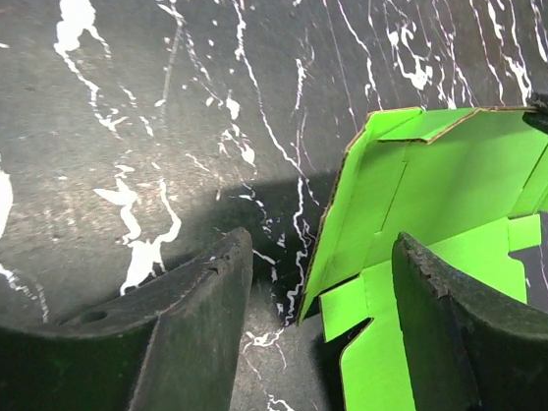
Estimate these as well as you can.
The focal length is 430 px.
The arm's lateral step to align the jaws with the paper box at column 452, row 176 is 5.9 centimeters right.
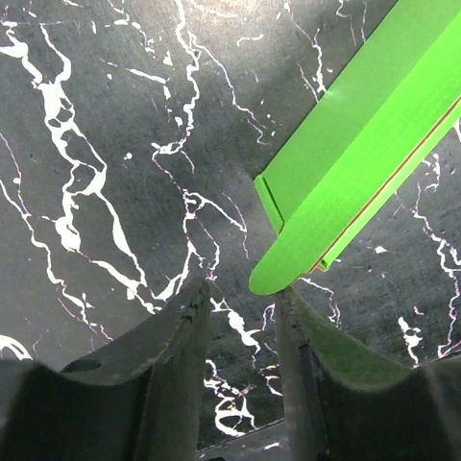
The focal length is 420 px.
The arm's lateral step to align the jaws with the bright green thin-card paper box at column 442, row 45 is 5.8 centimeters right.
